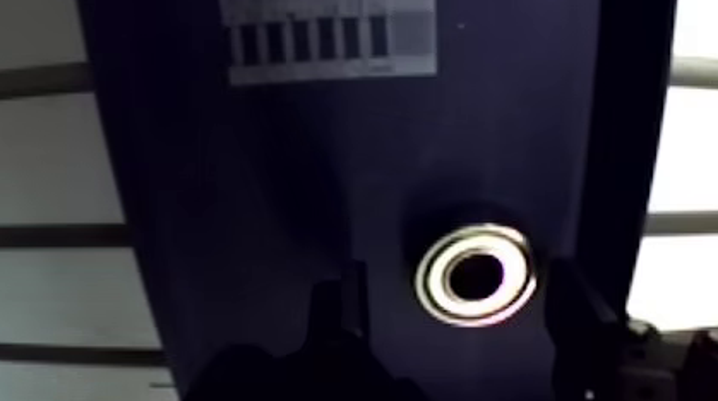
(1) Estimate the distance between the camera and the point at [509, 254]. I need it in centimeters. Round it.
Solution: 18 centimeters
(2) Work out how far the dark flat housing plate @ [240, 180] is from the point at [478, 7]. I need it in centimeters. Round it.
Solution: 7 centimeters
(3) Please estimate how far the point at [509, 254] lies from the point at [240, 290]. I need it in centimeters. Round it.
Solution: 8 centimeters
